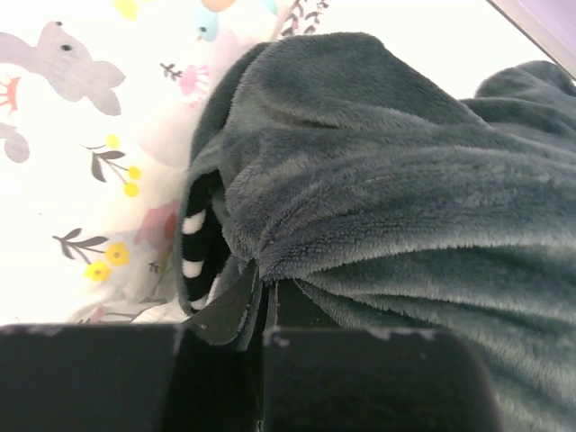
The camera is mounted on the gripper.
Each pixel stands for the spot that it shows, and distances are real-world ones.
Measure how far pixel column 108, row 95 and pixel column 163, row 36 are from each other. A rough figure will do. 5 cm
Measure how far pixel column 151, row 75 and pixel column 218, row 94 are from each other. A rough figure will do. 4 cm
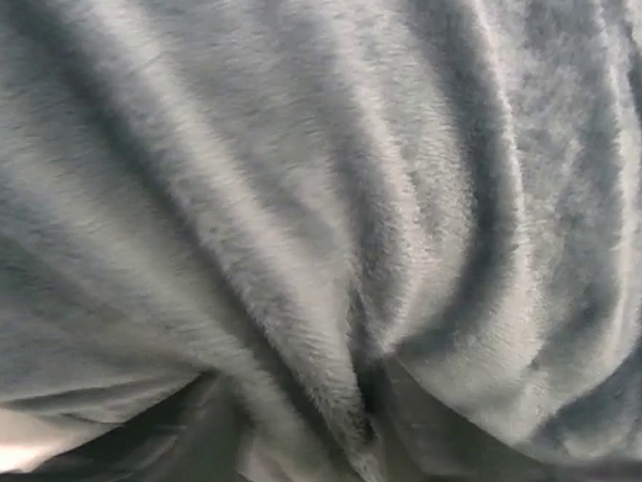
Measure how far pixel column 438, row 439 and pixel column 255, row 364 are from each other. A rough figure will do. 4 cm
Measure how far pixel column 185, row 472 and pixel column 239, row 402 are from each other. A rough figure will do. 3 cm
